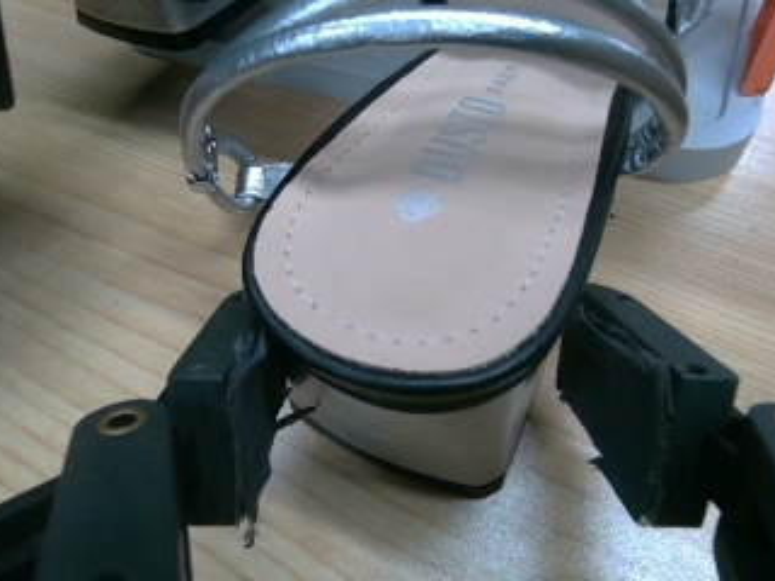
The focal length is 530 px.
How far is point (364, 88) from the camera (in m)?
0.177
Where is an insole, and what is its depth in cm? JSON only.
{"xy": [420, 228], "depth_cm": 7.1}
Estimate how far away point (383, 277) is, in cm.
6.7
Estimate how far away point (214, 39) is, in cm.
19.1
